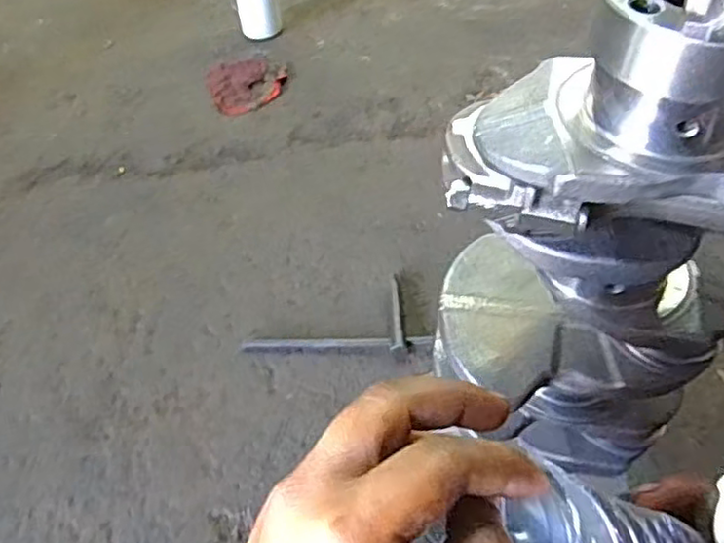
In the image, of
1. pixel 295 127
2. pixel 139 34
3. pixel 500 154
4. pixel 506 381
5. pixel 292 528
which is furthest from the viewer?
pixel 139 34

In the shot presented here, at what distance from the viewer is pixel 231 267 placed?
3.691 feet

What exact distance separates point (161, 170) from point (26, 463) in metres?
0.614

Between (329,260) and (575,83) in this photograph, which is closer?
(575,83)

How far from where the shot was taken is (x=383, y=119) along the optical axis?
1.437 m

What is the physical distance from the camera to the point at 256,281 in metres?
1.103

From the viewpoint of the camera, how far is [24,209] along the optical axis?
122.7 cm

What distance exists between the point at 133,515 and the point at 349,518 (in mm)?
761

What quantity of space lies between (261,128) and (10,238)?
1.776 ft

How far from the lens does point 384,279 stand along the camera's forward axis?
3.655ft

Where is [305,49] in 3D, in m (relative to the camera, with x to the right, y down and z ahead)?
(-0.139, -0.542, 1.550)

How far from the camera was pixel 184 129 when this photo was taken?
1363 millimetres

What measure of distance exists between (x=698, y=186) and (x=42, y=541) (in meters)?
0.856

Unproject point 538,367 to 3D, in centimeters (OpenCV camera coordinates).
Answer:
(10.0, 5.4, 39.4)

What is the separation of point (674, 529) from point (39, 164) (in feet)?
4.495

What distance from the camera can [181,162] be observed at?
1.297 m

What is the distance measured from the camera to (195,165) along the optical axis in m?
1.290

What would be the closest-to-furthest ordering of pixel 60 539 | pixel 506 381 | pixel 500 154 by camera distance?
pixel 500 154
pixel 506 381
pixel 60 539

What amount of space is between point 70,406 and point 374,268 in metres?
0.524

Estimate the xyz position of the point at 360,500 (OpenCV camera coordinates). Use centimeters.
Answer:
(-0.1, 6.9, 20.9)

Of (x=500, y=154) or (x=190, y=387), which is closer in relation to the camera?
(x=500, y=154)

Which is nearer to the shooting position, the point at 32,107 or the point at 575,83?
the point at 575,83

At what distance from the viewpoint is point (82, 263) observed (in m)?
1.127
